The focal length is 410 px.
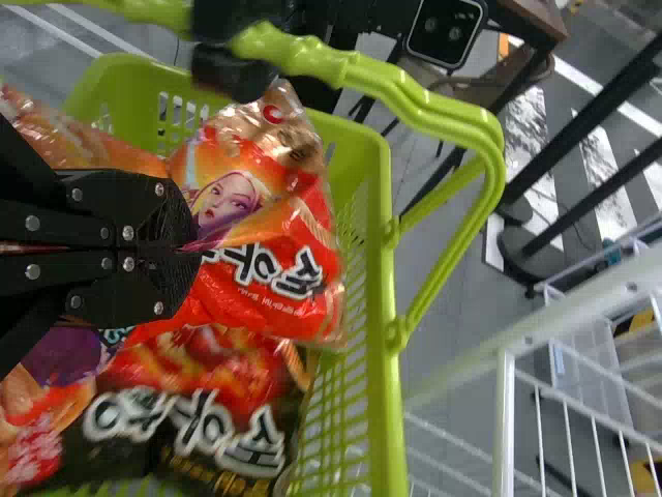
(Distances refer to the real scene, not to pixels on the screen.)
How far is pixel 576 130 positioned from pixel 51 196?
2039mm

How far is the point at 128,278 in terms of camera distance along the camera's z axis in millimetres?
135

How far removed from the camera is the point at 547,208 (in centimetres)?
238.1

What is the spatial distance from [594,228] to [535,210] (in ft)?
1.559

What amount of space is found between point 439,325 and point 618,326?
0.961 meters

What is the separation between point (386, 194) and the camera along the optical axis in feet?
0.982

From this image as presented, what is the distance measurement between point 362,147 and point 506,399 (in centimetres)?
21.9

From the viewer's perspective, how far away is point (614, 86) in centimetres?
156.9

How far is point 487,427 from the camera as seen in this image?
1.380 meters

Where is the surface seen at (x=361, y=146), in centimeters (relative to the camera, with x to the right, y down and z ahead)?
(2.2, -8.4, 34.4)

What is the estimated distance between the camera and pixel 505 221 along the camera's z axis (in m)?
2.149

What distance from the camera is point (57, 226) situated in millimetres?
105

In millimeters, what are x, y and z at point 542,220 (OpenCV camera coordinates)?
(1162, -147, 2278)

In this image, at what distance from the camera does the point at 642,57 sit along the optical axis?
4.798ft

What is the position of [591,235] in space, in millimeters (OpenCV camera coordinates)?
(1518, -63, 2403)

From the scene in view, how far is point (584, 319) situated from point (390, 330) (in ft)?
0.405

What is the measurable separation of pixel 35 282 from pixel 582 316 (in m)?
0.270

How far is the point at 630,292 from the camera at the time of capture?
226 mm
